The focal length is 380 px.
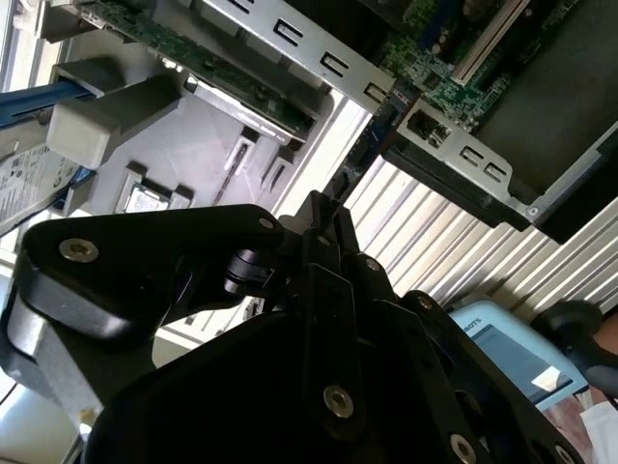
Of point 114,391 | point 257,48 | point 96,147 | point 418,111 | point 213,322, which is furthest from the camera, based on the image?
point 213,322

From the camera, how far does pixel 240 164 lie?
1.075ft

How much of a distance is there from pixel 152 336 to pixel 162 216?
31mm

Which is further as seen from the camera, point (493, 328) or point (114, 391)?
point (493, 328)

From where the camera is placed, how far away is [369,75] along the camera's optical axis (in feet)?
0.521

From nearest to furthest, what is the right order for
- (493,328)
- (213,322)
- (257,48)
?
(257,48) < (493,328) < (213,322)

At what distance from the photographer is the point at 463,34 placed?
0.946 ft

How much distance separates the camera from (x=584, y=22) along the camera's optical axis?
0.875 feet

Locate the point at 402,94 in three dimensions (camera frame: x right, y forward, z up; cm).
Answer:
(3.4, 13.7, 4.9)

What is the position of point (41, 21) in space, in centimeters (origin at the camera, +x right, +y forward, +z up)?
(-13.6, 19.2, 10.6)

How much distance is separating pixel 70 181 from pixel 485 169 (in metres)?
0.332

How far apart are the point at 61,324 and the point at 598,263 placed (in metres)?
0.499

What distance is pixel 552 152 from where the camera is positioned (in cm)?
23.9

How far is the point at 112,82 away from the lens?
304mm

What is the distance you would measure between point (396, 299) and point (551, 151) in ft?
0.628

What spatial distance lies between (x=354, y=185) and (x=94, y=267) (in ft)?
0.338

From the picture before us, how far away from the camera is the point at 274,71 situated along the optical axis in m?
0.316

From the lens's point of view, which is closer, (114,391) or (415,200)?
(114,391)

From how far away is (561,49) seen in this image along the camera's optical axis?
0.275 metres

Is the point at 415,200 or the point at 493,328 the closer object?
the point at 415,200

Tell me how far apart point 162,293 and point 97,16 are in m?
0.229

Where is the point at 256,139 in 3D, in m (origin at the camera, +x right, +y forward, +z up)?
(-0.044, 0.324, 0.078)

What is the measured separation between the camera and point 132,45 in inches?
11.90
